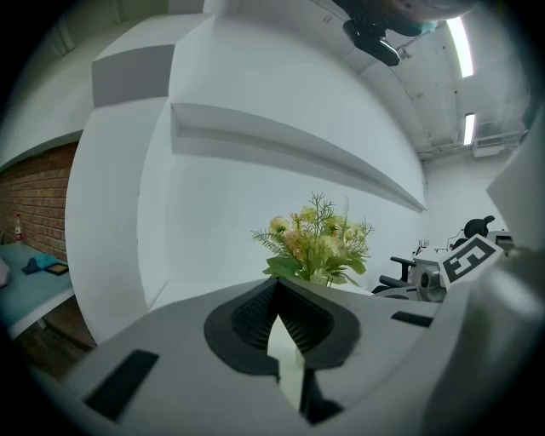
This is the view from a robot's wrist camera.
**Question:** 1 meter: is the spot at pixel (x=284, y=113) farther than that from the camera?
**Answer:** No

**Question:** 2 meters: is the spot at pixel (x=374, y=278) farther than that from the camera?
**Answer:** No

**Question:** 0.79 meters: is the spot at pixel (x=207, y=174) farther than that from the camera?
**Answer:** No

**Question:** 0.5 meters: is the spot at pixel (x=283, y=168) farther than that from the camera?
**Answer:** Yes

**Question:** 0.3 meters: is the spot at pixel (x=252, y=119) farther than that from the camera?
**Answer:** Yes

**Question:** 1.3 meters: is the spot at pixel (x=234, y=186) farther than that from the camera?
**Answer:** No

